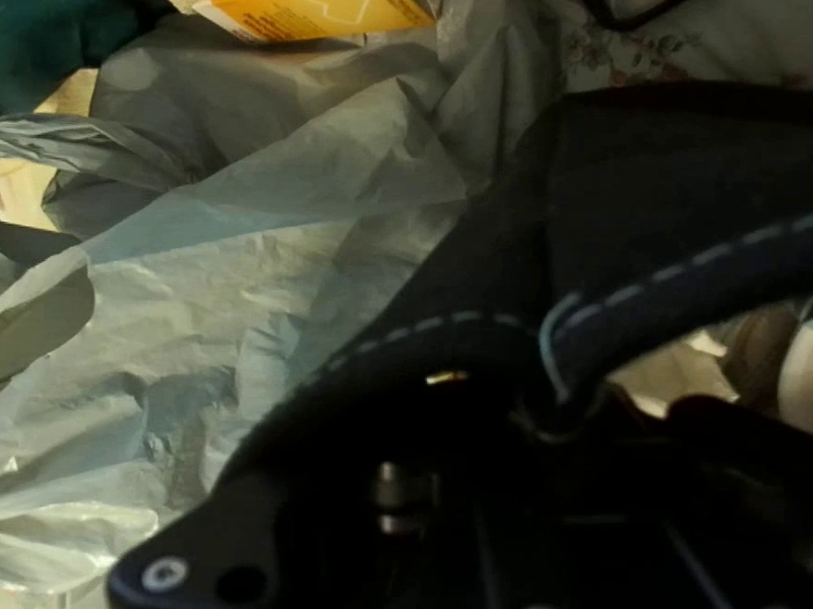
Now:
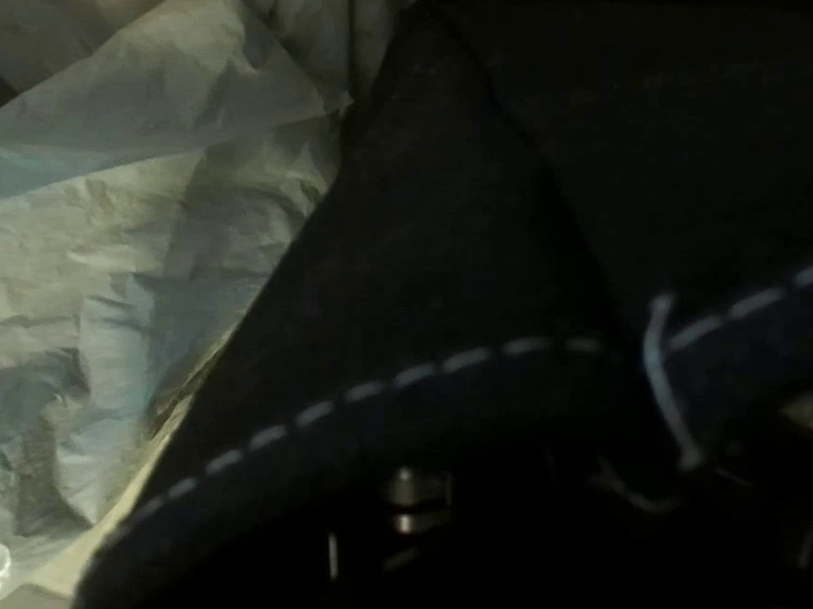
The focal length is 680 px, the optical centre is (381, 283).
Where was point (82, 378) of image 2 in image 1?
[235, 391]
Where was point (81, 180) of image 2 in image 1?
[259, 235]
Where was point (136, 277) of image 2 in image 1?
[289, 317]
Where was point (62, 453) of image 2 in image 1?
[209, 448]
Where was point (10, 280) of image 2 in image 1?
[196, 306]
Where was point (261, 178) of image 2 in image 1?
[404, 248]
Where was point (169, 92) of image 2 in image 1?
[340, 171]
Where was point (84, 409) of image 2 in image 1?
[232, 417]
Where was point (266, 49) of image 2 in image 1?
[424, 141]
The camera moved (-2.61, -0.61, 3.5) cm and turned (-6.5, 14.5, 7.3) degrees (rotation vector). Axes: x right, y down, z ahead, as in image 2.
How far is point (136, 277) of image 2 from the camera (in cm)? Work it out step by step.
In image 1: (289, 317)
Lens distortion: small
Corrected for the turn = (289, 317) rotated by (6.5, -14.5, -7.3) degrees = (104, 263)
Disparity in x = 104 - 136 = -32 px
Pixels from centre = 104 - 381 = -277 px
Depth = (focal length × move right - pixels from centre × move ahead) / disparity = (680 × (-2.61) - (-277) × 3.5) / (-32) = (-1774.8 - (-969.5)) / (-32) = -805.3 / (-32) = 25.2 cm
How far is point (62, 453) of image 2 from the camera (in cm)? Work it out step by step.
In image 1: (209, 448)
Lens distortion: small
Corrected for the turn = (209, 448) rotated by (6.5, -14.5, -7.3) degrees = (36, 413)
Disparity in y = 413 - 453 = -40 px
Pixels from centre = 413 - 283 = 130 px
Depth = (focal length × move down - pixels from centre × move ahead) / disparity = (680 × (-0.61) - 130 × 3.5) / (-40) = (-414.8 - 455) / (-40) = -869.8 / (-40) = 21.7 cm
